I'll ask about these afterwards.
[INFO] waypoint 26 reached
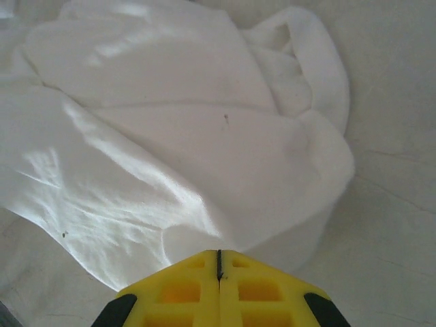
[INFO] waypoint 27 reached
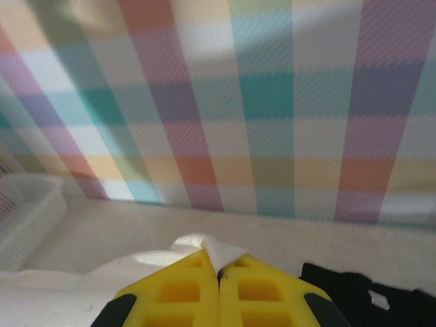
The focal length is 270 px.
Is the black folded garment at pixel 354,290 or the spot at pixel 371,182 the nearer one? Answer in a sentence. The black folded garment at pixel 354,290 is closer to the camera.
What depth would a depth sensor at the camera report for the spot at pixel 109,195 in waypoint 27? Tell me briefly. Looks like 782 millimetres.
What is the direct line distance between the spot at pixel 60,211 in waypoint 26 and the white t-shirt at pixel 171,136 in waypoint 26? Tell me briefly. It's about 133 millimetres.
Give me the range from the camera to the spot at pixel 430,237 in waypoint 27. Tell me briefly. It's about 521 millimetres away.
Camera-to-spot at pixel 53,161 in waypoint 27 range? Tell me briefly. Its depth is about 742 millimetres.
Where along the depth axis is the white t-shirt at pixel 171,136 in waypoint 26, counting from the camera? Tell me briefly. Roughly 180 millimetres.
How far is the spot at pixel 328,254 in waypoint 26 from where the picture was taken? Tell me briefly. 162 millimetres or so.
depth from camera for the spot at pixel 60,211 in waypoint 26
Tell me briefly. Looks like 232 millimetres.
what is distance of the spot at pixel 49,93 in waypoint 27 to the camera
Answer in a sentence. The spot at pixel 49,93 in waypoint 27 sits about 577 millimetres away.
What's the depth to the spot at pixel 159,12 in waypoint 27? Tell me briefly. It's about 408 millimetres away.
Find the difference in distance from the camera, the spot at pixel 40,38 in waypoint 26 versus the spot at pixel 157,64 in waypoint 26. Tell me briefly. 74 millimetres more distance.
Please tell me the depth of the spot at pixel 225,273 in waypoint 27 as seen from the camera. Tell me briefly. Around 73 millimetres.
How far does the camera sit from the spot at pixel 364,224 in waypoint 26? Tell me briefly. It's 155 millimetres away.
